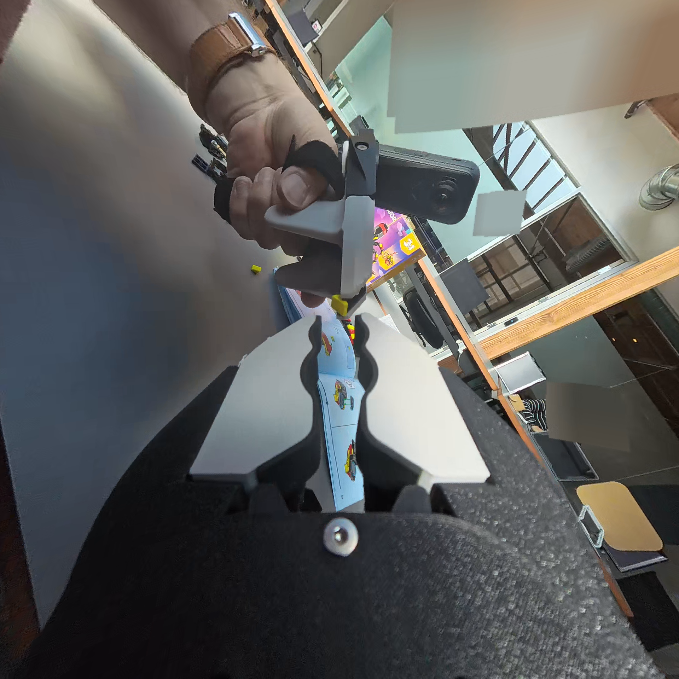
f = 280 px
[request] Tell me the distance between the camera and the yellow brick @ (340, 304). Measure in mm. No need to be exact.
[reply] 141 mm
[request] From where this photo was taken, how far away is the open instruction booklet @ (340, 422)? Measure in mm. No need to be exact.
[reply] 278 mm
[request] So how far away from us is the point at (481, 251) in this picture? Measure in mm. No need to be exact.
[reply] 3655 mm
[request] From the camera, how far is the point at (374, 426)? Measure in mm. No need to be exact.
[reply] 74 mm
[request] The point at (386, 498) is how far from the camera? Measure in mm. No need to be exact.
[reply] 255 mm
[request] The point at (444, 242) vs the point at (243, 383): is the first one farther from the camera? (yes/no)
[reply] Yes
[request] Could you estimate how far the point at (276, 546) is from the camera? Measure in mm. No need to be exact.
[reply] 48 mm
